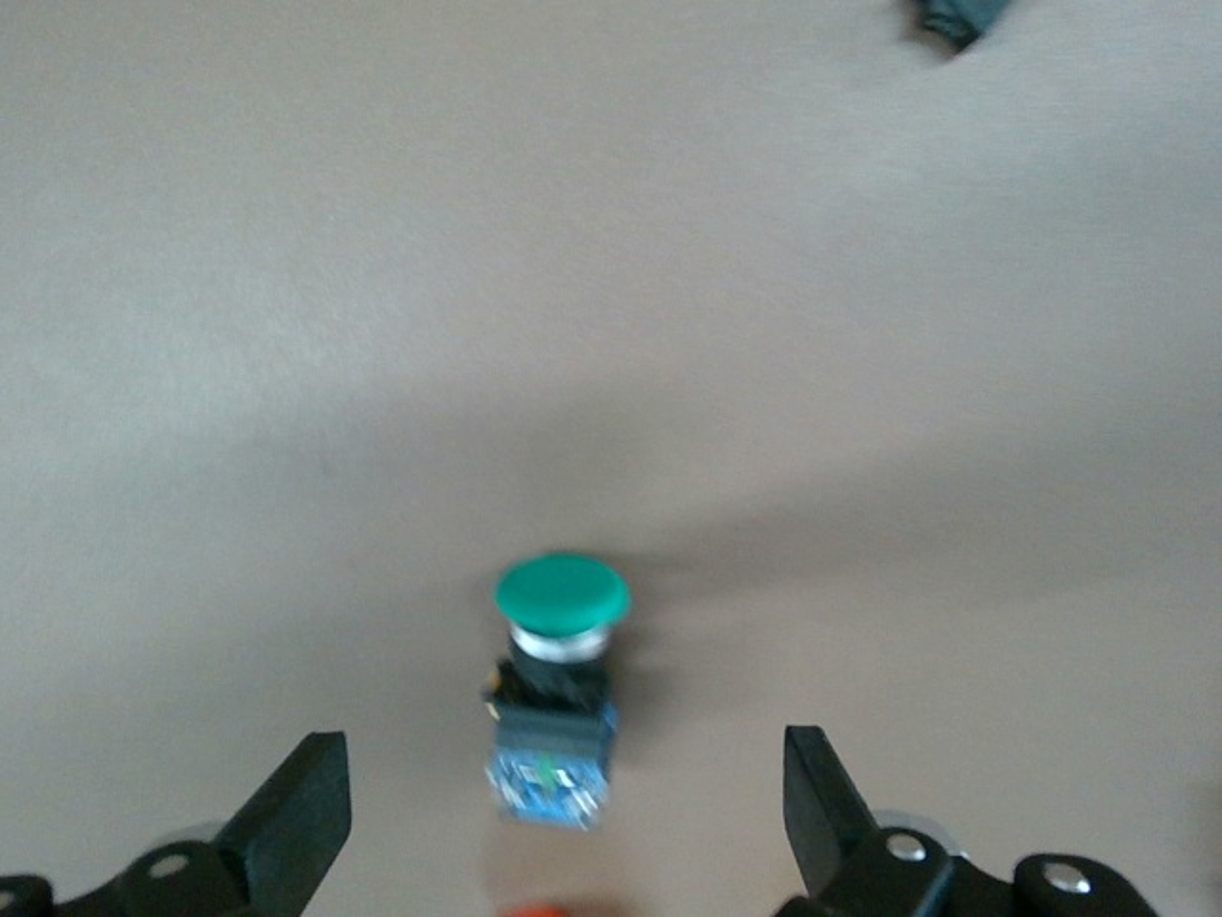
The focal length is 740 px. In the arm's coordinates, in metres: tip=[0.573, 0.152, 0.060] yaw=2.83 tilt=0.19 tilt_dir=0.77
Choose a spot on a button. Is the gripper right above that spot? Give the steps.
Button: at (560, 688)
Spot straight below the gripper: (595, 643)
Error right in the image: about -0.010 m
Error up in the image: about -0.014 m
Image right, in the arm's axes = (cos(yaw), sin(yaw)) = (cos(2.83), sin(2.83)) = (-0.952, 0.307)
Image up, in the arm's axes = (-sin(yaw), cos(yaw)) = (-0.307, -0.952)
Move = error right * image right + error up * image up = -0.010 * (-0.952, 0.307) + (-0.014) * (-0.307, -0.952) = (0.014, 0.010) m
Target = tip + move = (0.573, 0.152) + (0.014, 0.010) = (0.587, 0.162) m
Length of the move = sqrt(0.014^2 + 0.010^2) = 0.017 m
Lined up (within 0.02 m)? 0.017 < 0.02, so yes
